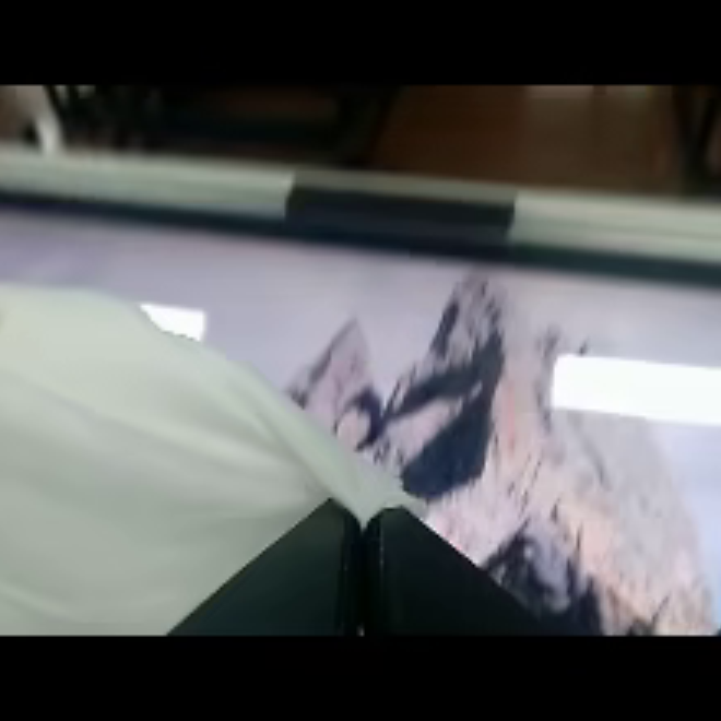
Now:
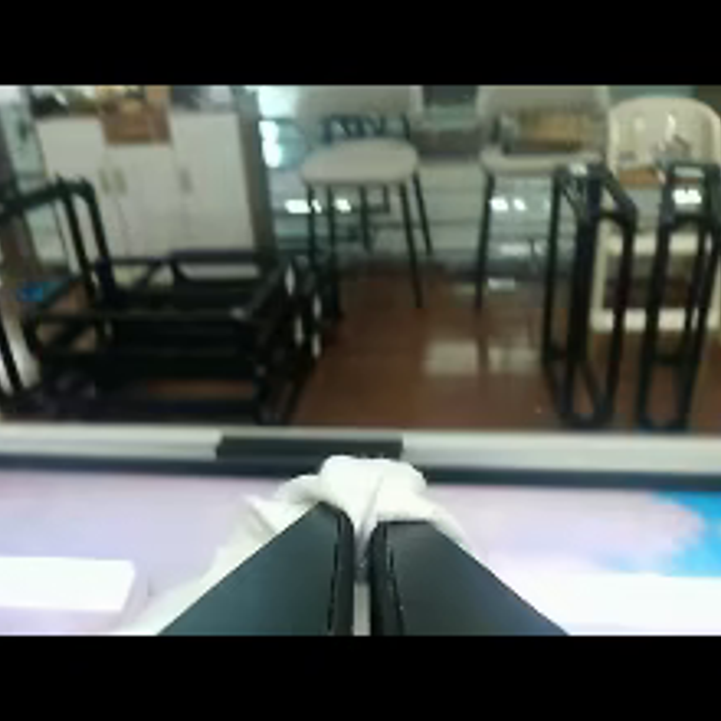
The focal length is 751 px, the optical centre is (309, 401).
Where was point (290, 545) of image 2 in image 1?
on the gripper
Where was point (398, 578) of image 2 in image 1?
on the gripper
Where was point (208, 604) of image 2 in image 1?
on the gripper
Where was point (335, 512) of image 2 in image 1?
on the gripper
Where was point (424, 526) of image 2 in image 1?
on the gripper
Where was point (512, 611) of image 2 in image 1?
on the gripper
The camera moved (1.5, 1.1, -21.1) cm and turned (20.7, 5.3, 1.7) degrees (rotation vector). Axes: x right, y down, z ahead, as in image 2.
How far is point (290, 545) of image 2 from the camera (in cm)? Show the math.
Match in image 1: it moves with the camera, so can't triangulate
Depth by eye ≈ 13.2 cm
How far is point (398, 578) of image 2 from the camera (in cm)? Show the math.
Match in image 1: it moves with the camera, so can't triangulate
Depth by eye ≈ 12.1 cm
